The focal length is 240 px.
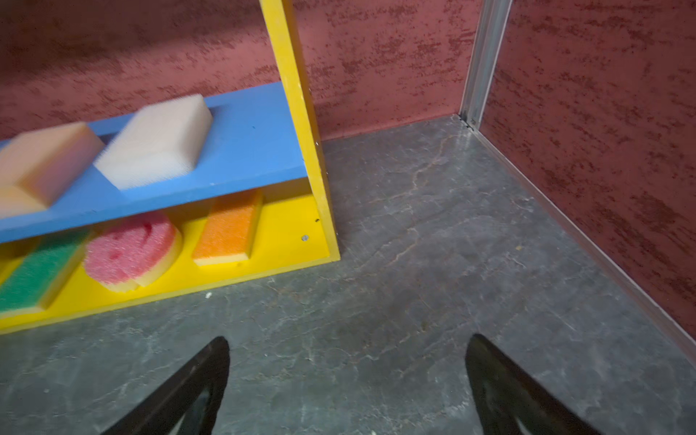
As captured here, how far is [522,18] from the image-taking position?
1.230 feet

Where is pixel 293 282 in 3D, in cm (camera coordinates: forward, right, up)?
(30.0, -6.2, -8.2)

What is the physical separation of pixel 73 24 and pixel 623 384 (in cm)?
74.1

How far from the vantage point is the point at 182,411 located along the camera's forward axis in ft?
0.230

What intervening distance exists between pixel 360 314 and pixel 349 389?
0.064m

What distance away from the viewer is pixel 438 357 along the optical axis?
229 mm

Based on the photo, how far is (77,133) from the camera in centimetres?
24.8

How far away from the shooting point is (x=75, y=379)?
259mm

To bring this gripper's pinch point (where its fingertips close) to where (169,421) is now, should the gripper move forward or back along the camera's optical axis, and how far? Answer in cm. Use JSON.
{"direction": "back", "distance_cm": 2.9}

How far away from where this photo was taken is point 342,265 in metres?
0.307

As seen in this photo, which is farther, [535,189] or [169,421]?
[535,189]

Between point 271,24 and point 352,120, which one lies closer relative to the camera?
point 271,24

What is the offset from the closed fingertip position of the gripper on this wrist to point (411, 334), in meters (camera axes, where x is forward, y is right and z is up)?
(0.151, 0.069, -0.065)

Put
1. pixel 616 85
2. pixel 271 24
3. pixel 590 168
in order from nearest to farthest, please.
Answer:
pixel 271 24
pixel 616 85
pixel 590 168

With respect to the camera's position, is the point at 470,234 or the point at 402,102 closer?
the point at 470,234

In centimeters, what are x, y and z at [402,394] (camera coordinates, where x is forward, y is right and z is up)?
(21.5, 5.2, -15.2)

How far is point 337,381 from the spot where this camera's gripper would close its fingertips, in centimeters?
16.6

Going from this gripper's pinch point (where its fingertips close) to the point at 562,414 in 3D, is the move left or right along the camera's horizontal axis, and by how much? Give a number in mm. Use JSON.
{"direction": "right", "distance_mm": 55}

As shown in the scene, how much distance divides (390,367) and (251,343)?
0.476 feet

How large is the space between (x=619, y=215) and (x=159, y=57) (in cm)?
67.8

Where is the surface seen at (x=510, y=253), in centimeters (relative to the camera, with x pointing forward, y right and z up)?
(28.7, 19.7, -4.7)

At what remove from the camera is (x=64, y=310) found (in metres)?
0.302

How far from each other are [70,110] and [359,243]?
54.3 centimetres

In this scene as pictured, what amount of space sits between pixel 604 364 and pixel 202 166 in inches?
15.40

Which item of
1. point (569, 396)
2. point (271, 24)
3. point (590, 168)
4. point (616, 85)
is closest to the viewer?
point (271, 24)

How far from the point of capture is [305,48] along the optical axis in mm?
414

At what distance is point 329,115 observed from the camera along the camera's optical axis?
49.4cm
